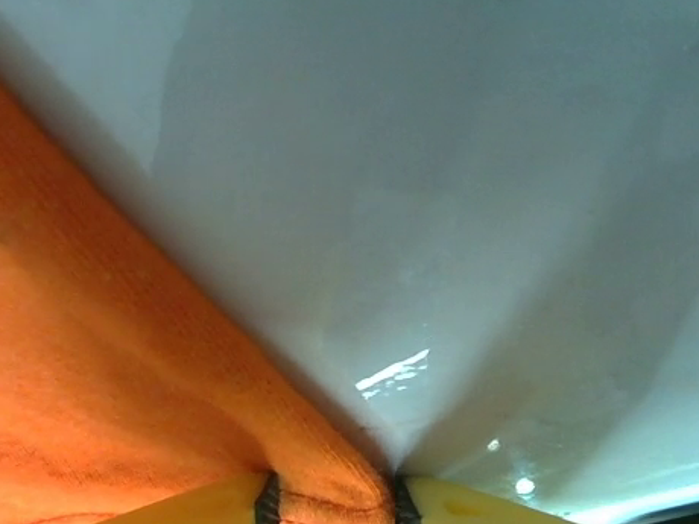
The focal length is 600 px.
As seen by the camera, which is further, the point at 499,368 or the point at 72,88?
the point at 499,368

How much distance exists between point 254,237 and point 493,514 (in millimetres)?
46

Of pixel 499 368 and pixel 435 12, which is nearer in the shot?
pixel 435 12

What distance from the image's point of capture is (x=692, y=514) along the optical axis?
0.296ft

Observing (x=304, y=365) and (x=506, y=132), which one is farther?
(x=304, y=365)

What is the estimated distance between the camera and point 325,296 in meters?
0.07

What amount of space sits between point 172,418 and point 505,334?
4.5 cm

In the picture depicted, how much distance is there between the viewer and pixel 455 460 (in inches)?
3.45

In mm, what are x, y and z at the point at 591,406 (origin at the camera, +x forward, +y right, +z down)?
(74, 30, 18)

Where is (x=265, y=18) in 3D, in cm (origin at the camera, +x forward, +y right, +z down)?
(4.6, -0.6, -1.8)

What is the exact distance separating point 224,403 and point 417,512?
0.093 feet

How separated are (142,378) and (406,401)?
0.03 m

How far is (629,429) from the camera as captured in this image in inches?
3.03

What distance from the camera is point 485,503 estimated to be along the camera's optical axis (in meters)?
0.08

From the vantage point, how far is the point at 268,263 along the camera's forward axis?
0.206ft

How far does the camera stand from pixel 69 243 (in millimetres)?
60

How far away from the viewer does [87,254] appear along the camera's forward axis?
0.06m

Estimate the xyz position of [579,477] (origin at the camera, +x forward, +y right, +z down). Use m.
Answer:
(0.087, 0.034, 0.032)

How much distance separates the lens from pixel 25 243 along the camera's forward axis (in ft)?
0.20
